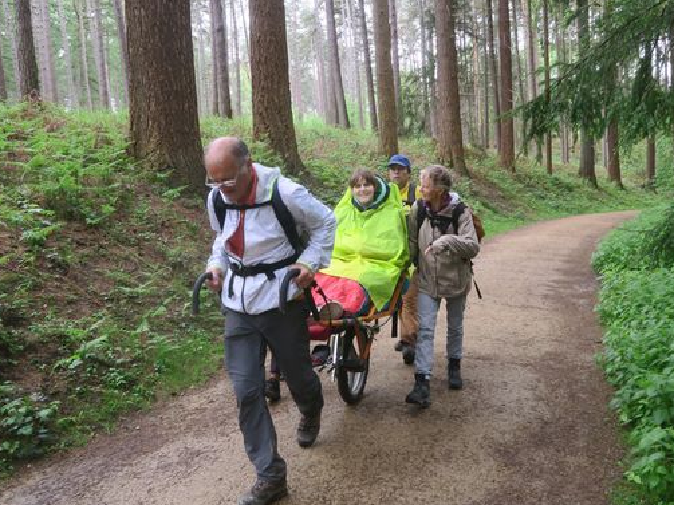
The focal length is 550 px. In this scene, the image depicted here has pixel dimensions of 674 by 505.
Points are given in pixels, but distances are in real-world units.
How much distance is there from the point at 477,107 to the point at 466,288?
41.2 m

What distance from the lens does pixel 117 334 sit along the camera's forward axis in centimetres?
557

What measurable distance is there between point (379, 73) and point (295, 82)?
48.9 m

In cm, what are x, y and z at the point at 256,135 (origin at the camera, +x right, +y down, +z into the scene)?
(-165, -241, 1140)

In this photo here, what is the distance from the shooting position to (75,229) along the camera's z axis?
6.90 meters

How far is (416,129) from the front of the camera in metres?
25.0

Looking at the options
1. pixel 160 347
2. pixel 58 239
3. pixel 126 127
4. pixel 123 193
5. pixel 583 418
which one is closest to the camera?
pixel 583 418

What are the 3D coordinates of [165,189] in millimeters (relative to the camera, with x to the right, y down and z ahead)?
(-2580, -958, 8468)

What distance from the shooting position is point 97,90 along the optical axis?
148ft

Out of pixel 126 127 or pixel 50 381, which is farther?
pixel 126 127

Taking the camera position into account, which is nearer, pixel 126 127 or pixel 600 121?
pixel 600 121

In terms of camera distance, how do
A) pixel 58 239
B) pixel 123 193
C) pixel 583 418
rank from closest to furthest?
pixel 583 418 → pixel 58 239 → pixel 123 193

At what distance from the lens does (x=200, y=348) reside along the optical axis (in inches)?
231

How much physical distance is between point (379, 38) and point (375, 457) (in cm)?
1337

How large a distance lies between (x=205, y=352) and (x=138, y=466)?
1914 mm

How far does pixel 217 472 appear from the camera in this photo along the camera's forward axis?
3807mm

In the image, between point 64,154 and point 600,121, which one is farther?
point 64,154

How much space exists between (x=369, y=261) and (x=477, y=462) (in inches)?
64.4

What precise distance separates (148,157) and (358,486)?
6.73 metres

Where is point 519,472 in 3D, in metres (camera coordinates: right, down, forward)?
(1.16, 1.40, 3.53)

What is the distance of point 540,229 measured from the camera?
1501 cm

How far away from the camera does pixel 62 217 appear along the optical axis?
22.9 ft

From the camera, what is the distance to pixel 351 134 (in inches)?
842
